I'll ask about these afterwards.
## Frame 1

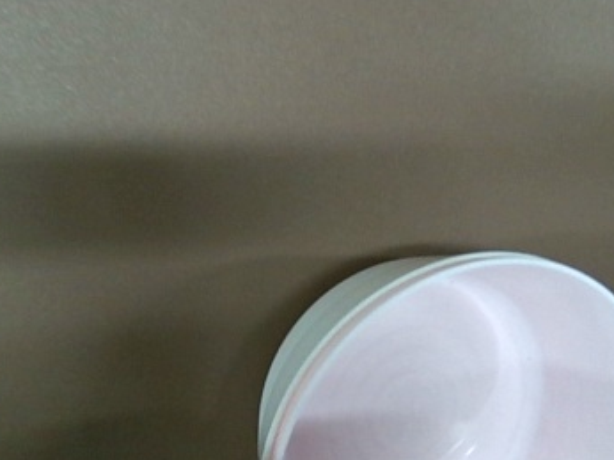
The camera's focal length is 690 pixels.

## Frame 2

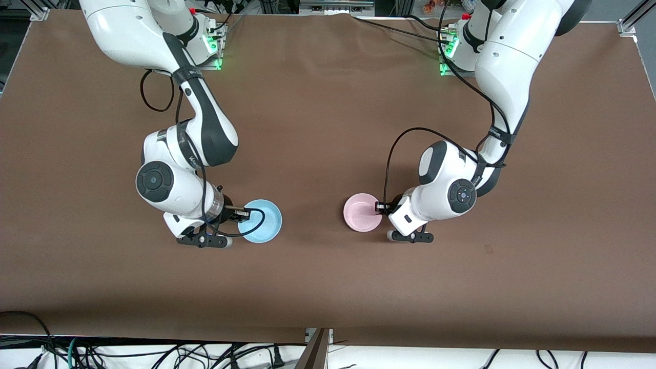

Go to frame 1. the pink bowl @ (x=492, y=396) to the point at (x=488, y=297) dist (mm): 36
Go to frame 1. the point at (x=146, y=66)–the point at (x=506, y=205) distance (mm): 121
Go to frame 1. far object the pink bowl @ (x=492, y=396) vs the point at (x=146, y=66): pink bowl @ (x=492, y=396)
